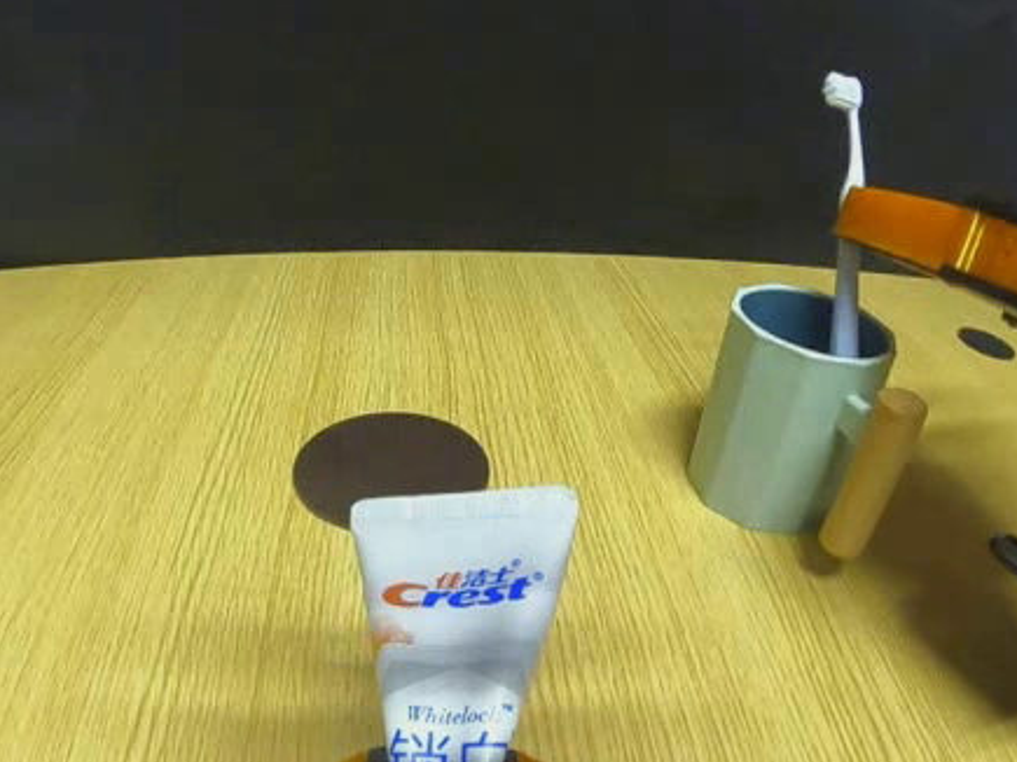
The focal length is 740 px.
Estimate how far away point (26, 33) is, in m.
0.48
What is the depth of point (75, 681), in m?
0.25
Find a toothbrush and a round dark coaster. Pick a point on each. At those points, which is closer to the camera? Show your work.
Toothbrush: at (845, 340), depth ≈ 29.6 cm
Round dark coaster: at (386, 452), depth ≈ 38.3 cm
Compare the depths: 29.6 < 38.3
Answer: toothbrush
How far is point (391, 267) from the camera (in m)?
0.60
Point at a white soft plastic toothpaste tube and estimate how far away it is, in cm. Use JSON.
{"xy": [471, 604], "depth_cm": 12.6}
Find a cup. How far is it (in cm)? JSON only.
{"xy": [812, 428], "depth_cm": 30.3}
